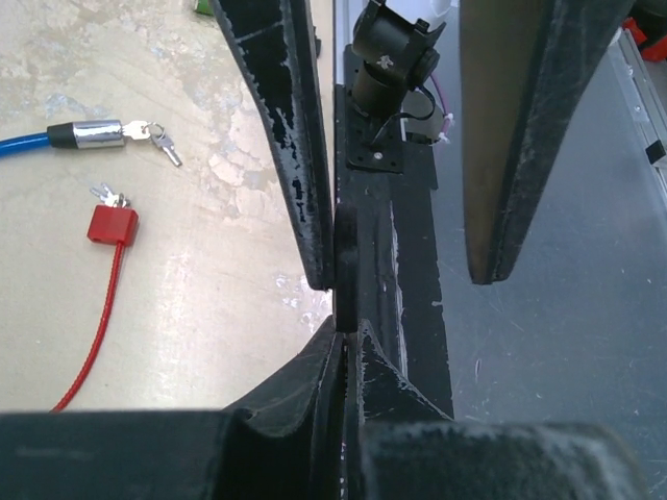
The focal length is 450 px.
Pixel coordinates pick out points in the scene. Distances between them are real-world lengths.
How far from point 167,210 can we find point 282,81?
0.406 m

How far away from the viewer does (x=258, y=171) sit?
490 millimetres

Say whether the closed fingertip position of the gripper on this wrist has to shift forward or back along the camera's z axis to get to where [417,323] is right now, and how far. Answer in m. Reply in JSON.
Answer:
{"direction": "forward", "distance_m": 0.298}

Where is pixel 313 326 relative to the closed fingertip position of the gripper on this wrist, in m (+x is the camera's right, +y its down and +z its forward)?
(-0.024, 0.047, 0.280)

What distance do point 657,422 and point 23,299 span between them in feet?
2.071

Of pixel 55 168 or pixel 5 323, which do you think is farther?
pixel 55 168

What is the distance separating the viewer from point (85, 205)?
428 millimetres

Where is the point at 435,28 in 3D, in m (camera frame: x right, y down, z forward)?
(0.097, -0.211, 0.420)

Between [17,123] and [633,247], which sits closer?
[17,123]

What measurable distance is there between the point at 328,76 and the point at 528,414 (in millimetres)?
457

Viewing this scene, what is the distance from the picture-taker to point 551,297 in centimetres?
50.2

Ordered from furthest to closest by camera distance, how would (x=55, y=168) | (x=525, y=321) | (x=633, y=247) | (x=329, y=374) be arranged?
(x=633, y=247), (x=525, y=321), (x=55, y=168), (x=329, y=374)

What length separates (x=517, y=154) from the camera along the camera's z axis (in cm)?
7.2

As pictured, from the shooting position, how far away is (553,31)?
2.40 inches

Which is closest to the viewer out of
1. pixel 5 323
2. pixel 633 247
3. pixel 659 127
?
pixel 5 323

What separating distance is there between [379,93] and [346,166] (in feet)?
0.293

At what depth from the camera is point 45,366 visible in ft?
1.191

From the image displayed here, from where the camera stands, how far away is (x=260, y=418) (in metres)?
0.071

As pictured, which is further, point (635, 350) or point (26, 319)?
point (635, 350)

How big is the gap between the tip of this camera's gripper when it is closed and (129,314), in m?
0.305

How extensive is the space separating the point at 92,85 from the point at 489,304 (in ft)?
1.570

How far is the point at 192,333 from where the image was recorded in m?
0.399

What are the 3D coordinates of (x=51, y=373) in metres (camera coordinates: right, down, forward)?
(-0.216, 0.095, 0.362)

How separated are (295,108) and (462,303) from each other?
0.431 metres

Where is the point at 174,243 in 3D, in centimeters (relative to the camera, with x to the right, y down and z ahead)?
(-14.7, -0.6, 43.2)

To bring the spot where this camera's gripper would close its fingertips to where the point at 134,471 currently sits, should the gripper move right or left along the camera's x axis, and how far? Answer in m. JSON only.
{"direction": "left", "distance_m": 0.019}

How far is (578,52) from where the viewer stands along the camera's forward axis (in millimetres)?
63
